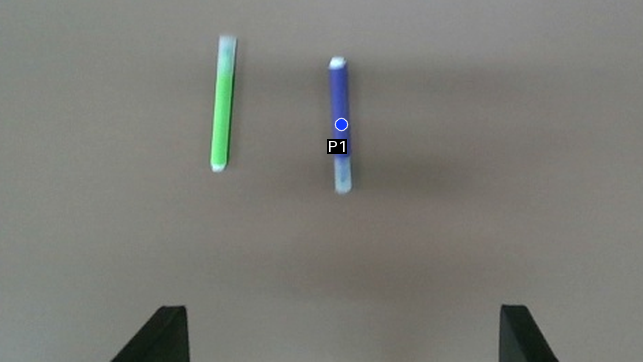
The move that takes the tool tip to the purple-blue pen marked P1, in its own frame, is 1 inch left, 1 inch up and 14 inches forward.
